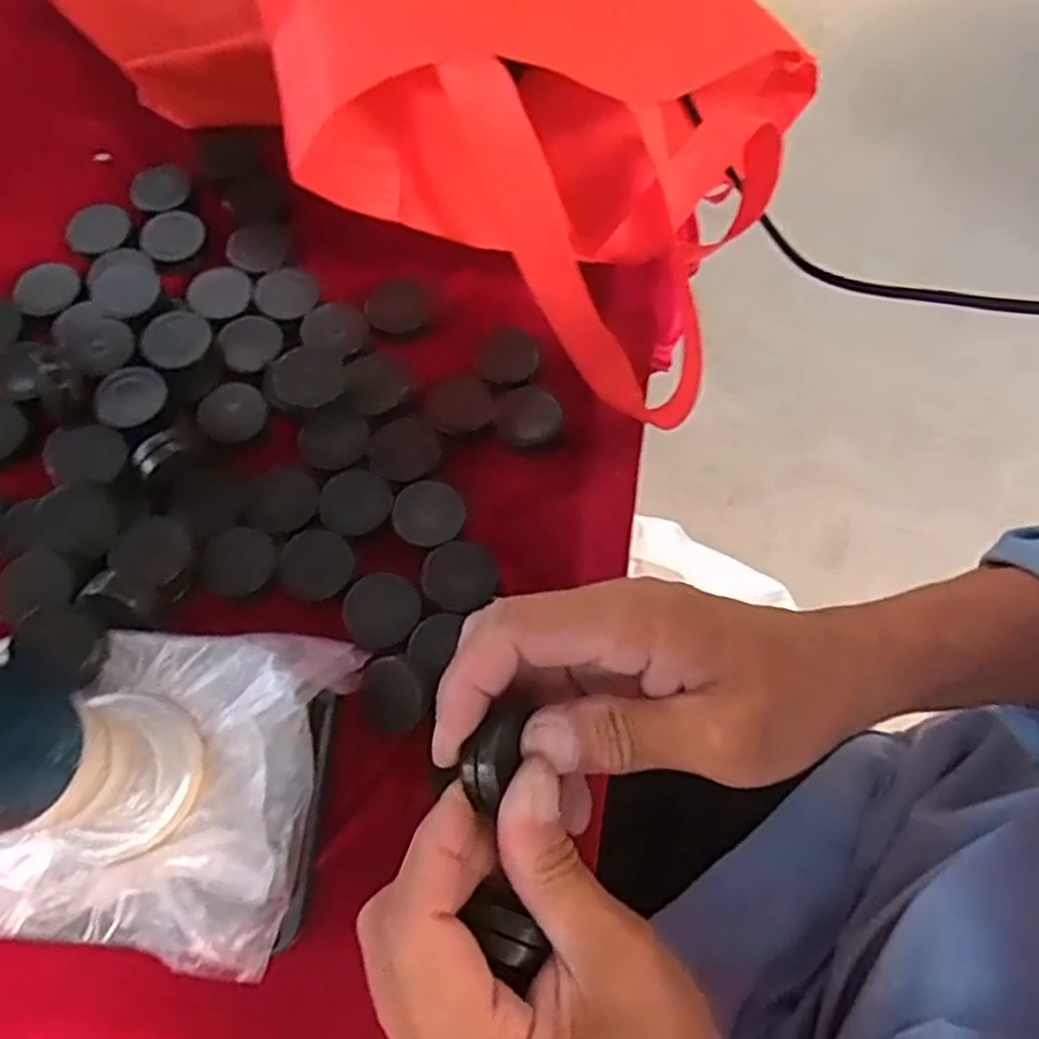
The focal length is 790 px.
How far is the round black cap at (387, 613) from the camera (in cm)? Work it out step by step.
Endpoints: (341, 611), (422, 611)
Real size ≈ 3.5 cm
Apparent size = 422 - 341 = 81 px
Distance from the camera = focal length × real size / apparent size = 790 × 3.5 / 81 = 34.1 cm
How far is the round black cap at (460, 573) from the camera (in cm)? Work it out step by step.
Endpoints: (420, 578), (500, 577)
Real size ≈ 3.6 cm
Apparent size = √((500 - 420)² + (578 - 577)²) = 80 px
Distance from the camera = focal length × real size / apparent size = 790 × 3.6 / 80 = 35.5 cm
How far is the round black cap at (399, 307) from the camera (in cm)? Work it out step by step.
Endpoints: (363, 308), (434, 308)
Real size ≈ 3.7 cm
Apparent size = 434 - 363 = 71 px
Distance from the camera = focal length × real size / apparent size = 790 × 3.7 / 71 = 41.2 cm
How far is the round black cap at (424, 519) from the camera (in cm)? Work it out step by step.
Endpoints: (391, 513), (467, 513)
Real size ≈ 3.5 cm
Apparent size = 467 - 391 = 76 px
Distance from the camera = focal length × real size / apparent size = 790 × 3.5 / 76 = 36.4 cm
